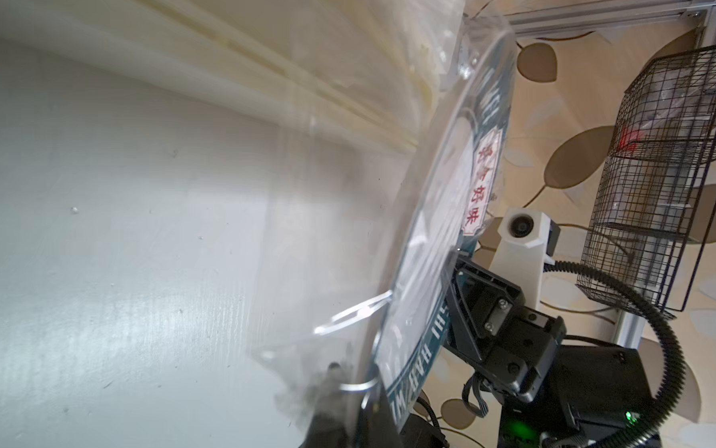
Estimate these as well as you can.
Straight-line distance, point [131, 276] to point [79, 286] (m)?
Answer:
0.021 m
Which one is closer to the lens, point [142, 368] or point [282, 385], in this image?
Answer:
Point [142, 368]
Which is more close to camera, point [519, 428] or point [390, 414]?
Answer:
Point [390, 414]
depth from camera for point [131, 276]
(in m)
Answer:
0.150 m
